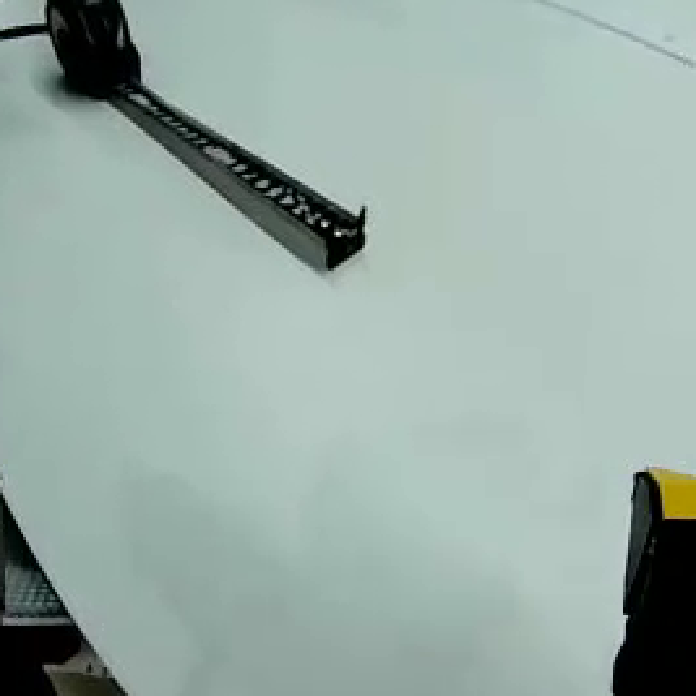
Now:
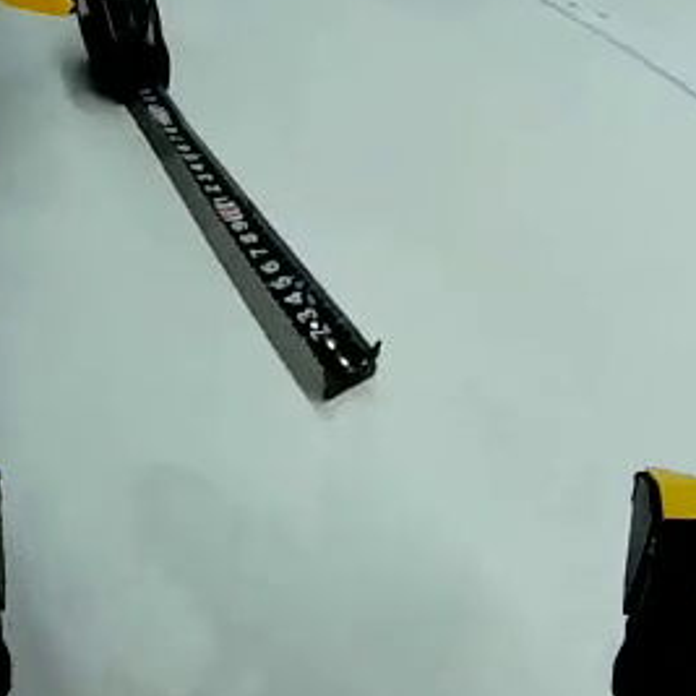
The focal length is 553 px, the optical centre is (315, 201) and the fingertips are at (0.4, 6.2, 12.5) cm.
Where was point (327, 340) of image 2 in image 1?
[321, 222]
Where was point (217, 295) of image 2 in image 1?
[218, 226]
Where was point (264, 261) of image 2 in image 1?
[256, 181]
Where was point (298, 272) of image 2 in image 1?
[286, 182]
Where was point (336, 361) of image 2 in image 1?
[331, 233]
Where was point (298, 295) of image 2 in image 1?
[290, 198]
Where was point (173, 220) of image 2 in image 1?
[168, 181]
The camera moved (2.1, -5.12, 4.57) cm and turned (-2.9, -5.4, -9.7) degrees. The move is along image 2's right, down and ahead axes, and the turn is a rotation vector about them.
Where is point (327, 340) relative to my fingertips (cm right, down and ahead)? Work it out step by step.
Same point in image 1: (321, 222)
Lens distortion: small
Corrected for the turn = (321, 222) rotated by (2.9, 5.4, 9.7) degrees = (372, 199)
Shift in y = 199 - 340 = -141 px
Pixels from centre = 199 - 201 = -2 px
Depth = (focal length * move down - pixels from centre * move ahead) / shift = (553 * (-5.12) - (-2) * 4.57) / (-141) = (-2831.36 - (-9.14)) / (-141) = -2822.22 / (-141) = 20.0 cm
Right of the camera = (x - centre x) * depth / focal length = (327 - 315) * 20.0 / 553 = 0.4 cm
Down from the camera = (y - centre y) * depth / focal length = (340 - 201) * 20.0 / 553 = 5.0 cm
Offset = (right, down, depth) - fingertips = (0.4, 5.0, 20.0) - (0.4, 6.2, 12.5) = (0.0, -1.2, 7.5) cm
Between the fingers? no
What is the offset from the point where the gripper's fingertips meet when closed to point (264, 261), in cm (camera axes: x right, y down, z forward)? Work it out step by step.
Same point in image 1: (256, 181)
Lens distortion: small
Corrected for the turn = (256, 181) rotated by (2.9, 5.4, 9.7) degrees = (315, 148)
Shift in y = 148 - 261 = -113 px
Pixels from centre = 148 - 201 = -53 px
Depth = (focal length * move down - pixels from centre * move ahead) / shift = (553 * (-5.12) - (-53) * 4.57) / (-113) = (-2831.36 - (-242.21)) / (-113) = -2589.15 / (-113) = 22.9 cm
Right of the camera = (x - centre x) * depth / focal length = (264 - 315) * 22.9 / 553 = -2.1 cm
Down from the camera = (y - centre y) * depth / focal length = (261 - 201) * 22.9 / 553 = 2.5 cm
Offset = (right, down, depth) - fingertips = (-2.1, 2.5, 22.9) - (0.4, 6.2, 12.5) = (-2.5, -3.7, 10.4) cm
Between the fingers? no
